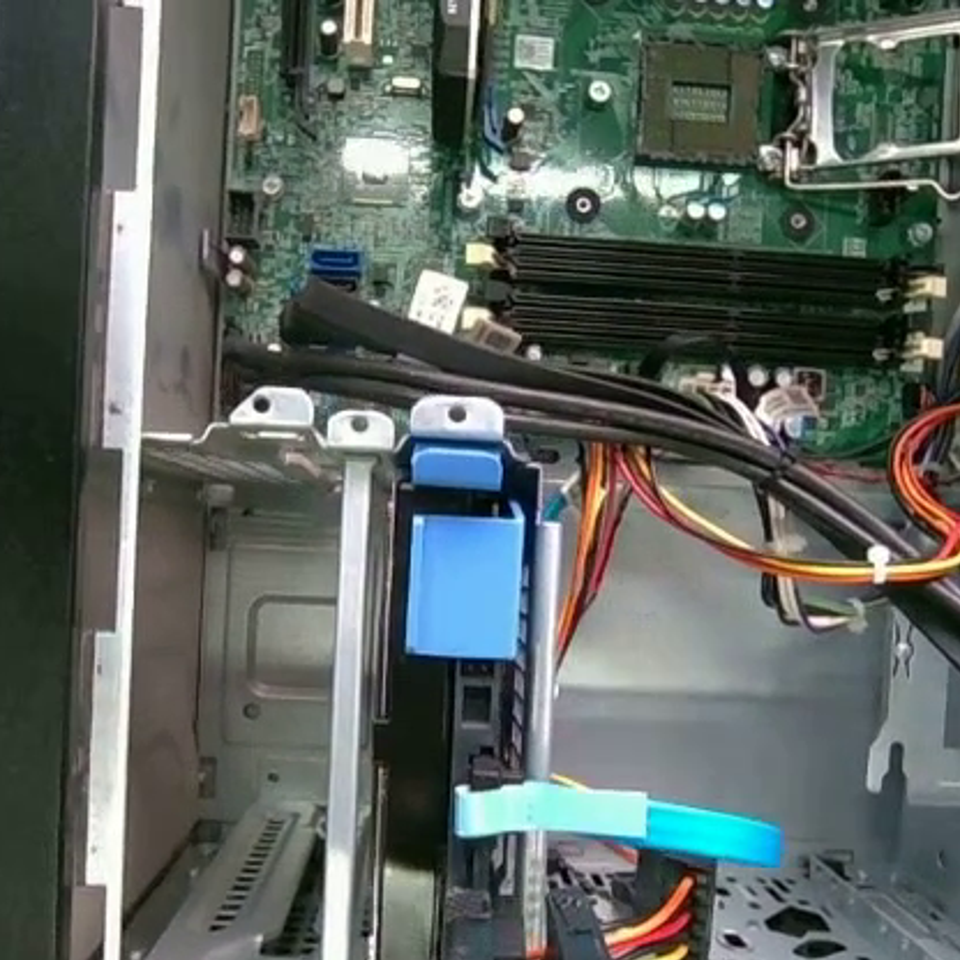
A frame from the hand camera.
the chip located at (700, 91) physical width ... 4.1 cm.
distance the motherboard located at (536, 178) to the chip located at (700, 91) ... 6.5 cm.
